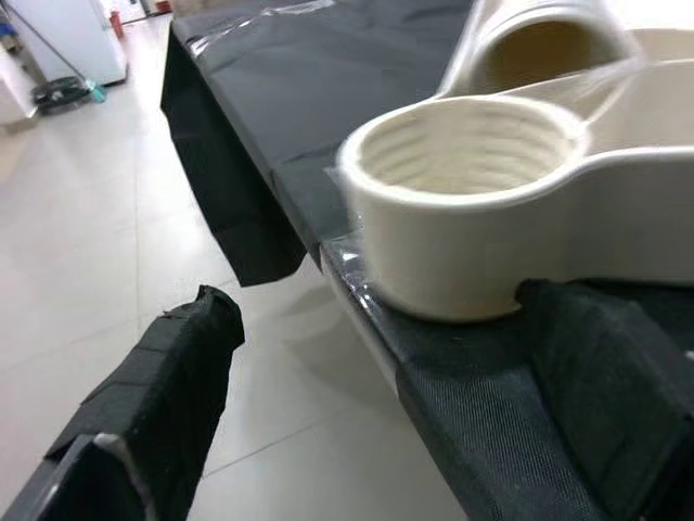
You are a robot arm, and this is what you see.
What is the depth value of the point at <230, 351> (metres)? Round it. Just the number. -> 0.10
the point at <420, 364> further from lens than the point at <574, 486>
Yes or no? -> Yes
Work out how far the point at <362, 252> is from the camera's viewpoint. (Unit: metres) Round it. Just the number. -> 0.14
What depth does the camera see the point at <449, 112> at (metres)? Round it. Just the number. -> 0.14
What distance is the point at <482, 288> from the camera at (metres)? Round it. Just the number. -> 0.11
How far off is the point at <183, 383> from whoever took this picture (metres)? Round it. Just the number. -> 0.07
